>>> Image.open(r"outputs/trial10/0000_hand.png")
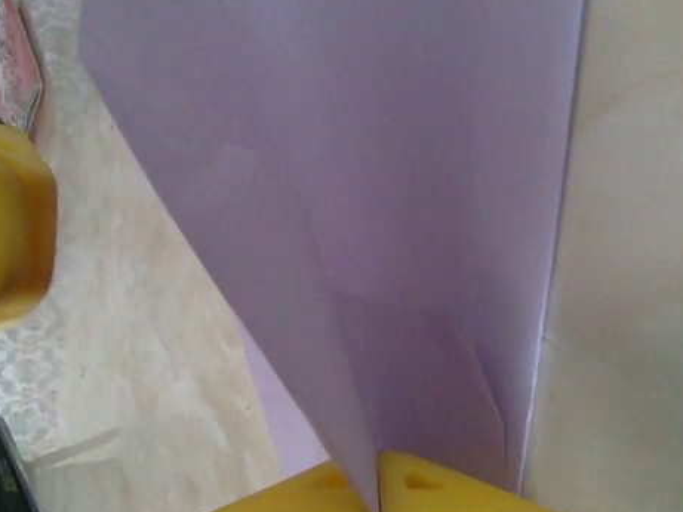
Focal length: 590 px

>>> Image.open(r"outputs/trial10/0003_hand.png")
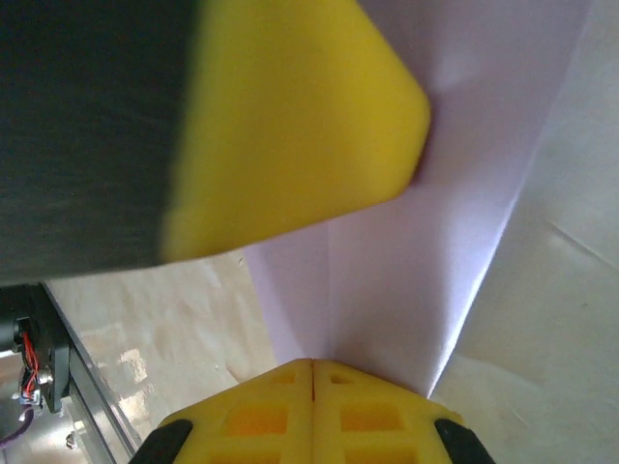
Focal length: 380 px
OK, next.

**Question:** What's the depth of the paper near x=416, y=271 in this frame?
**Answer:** 76mm

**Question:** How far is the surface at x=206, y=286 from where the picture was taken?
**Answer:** 131mm

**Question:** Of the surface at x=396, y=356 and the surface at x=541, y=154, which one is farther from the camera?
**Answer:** The surface at x=396, y=356

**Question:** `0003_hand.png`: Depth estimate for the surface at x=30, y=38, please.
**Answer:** 32mm

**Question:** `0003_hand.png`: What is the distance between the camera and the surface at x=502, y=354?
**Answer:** 66mm

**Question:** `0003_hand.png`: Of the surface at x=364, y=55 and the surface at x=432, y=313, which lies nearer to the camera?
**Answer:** The surface at x=364, y=55

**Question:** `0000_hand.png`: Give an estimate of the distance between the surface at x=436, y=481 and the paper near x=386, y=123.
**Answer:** 64mm

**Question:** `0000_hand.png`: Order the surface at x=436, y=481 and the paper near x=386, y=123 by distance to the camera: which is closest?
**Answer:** The surface at x=436, y=481

